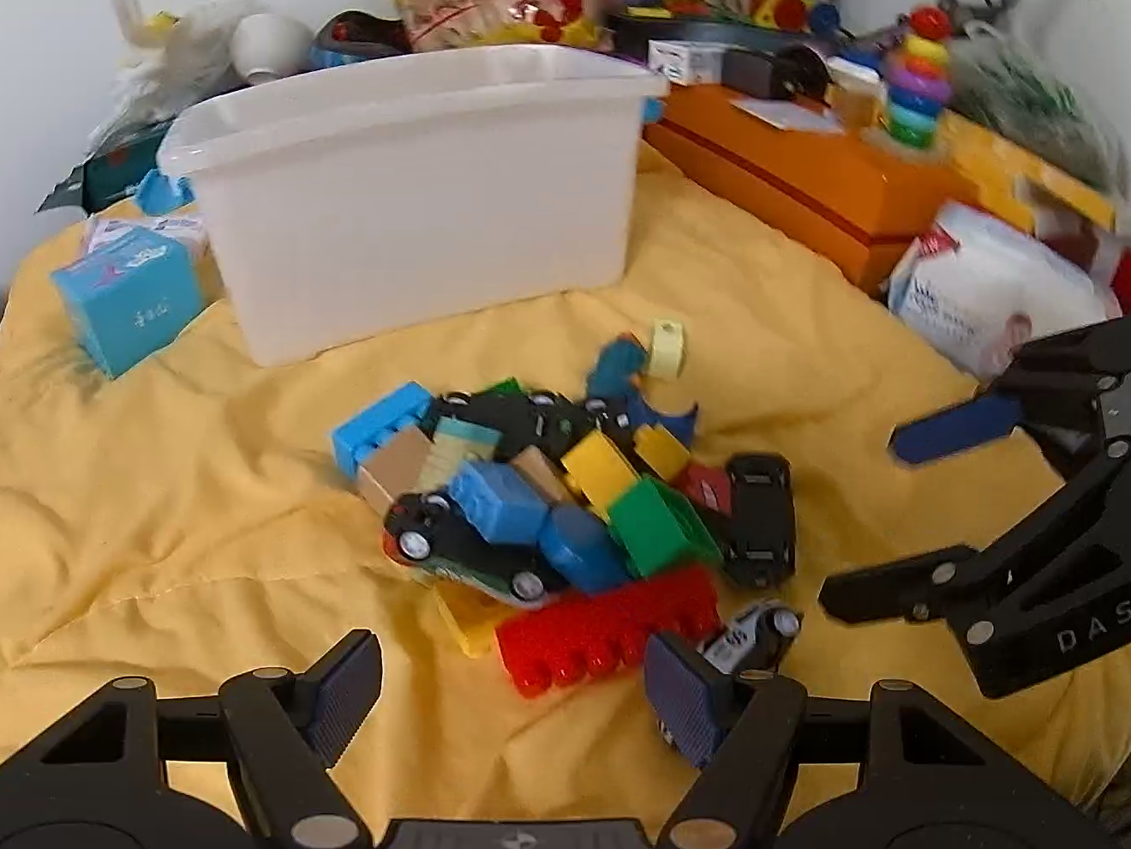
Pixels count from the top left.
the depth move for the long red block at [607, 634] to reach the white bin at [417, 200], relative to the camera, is farther
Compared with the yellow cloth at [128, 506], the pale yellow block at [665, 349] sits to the right in the photo.
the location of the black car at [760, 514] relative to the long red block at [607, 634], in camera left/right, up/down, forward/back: 7 centimeters right, 4 centimeters up and 5 centimeters forward
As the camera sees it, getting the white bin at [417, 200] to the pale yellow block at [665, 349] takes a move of 13 centimeters right, 8 centimeters down and 1 centimeter forward.
